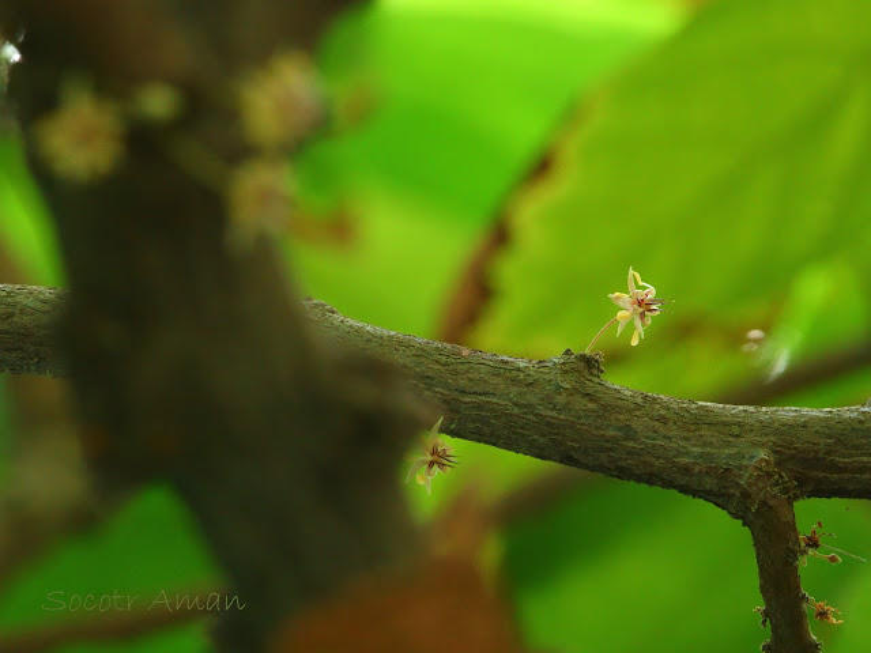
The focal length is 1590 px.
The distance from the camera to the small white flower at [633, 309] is 0.30 m.
